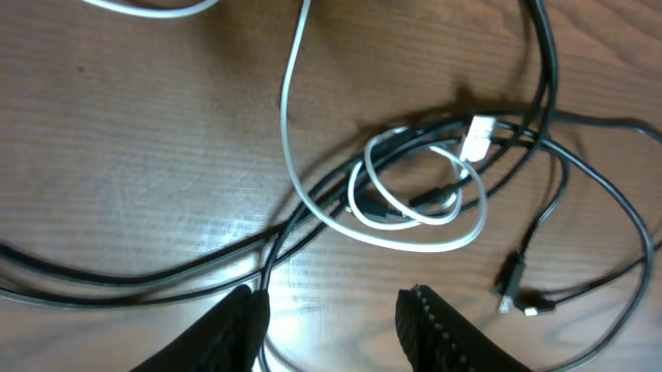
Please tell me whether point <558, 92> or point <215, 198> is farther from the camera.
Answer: point <558, 92>
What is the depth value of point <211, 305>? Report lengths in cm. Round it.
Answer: 20 cm
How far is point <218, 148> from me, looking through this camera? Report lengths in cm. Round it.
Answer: 17 cm
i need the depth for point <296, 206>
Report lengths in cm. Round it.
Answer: 19 cm
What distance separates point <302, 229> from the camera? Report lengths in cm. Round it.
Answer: 20 cm
